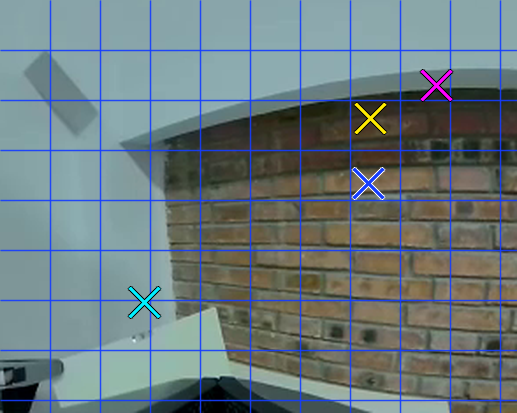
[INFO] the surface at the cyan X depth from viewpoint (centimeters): 71
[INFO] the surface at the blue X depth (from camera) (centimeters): 58
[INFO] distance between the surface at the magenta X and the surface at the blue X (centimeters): 24
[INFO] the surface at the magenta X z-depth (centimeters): 46
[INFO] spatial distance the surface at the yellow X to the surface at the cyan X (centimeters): 77
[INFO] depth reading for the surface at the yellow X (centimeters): 58
